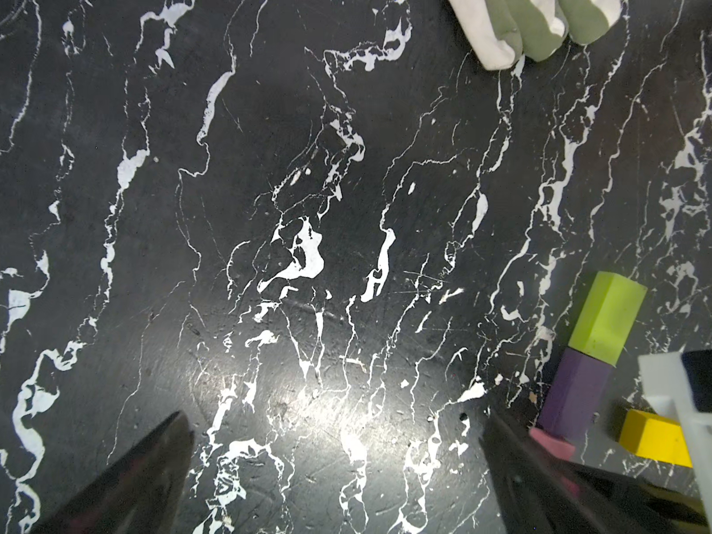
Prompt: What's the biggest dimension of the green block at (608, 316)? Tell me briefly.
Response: around 6.0 cm

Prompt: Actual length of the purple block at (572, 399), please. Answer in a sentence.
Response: That's around 6.1 cm.

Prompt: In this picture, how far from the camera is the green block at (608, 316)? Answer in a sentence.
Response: The depth is 22.1 cm.

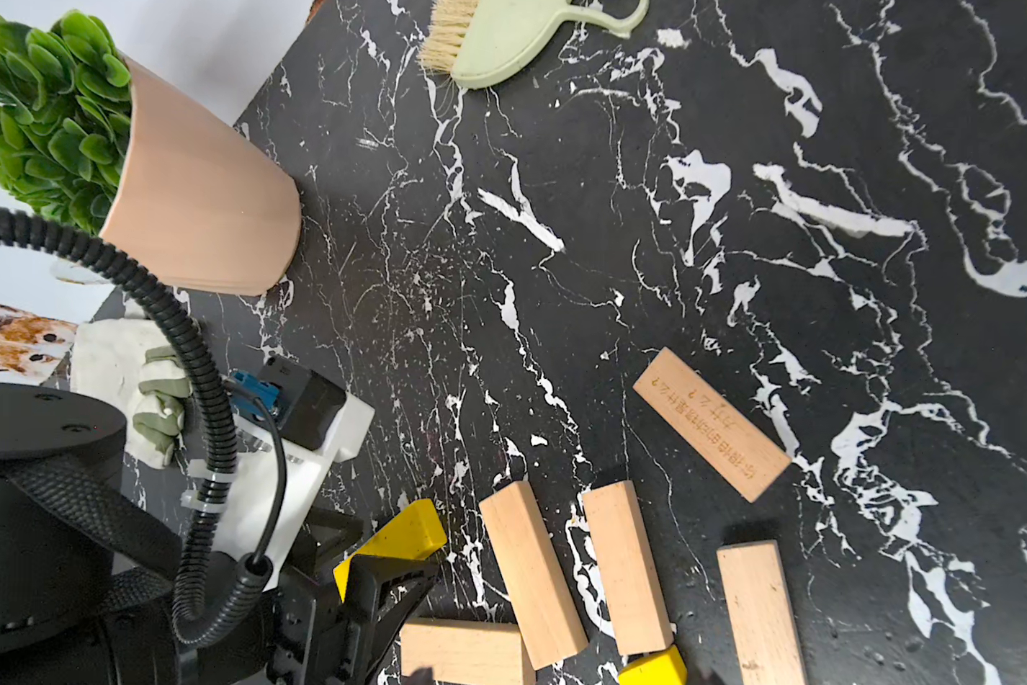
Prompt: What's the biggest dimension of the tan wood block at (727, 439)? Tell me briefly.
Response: around 7.5 cm

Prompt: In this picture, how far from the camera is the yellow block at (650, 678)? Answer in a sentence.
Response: The depth is 22.5 cm.

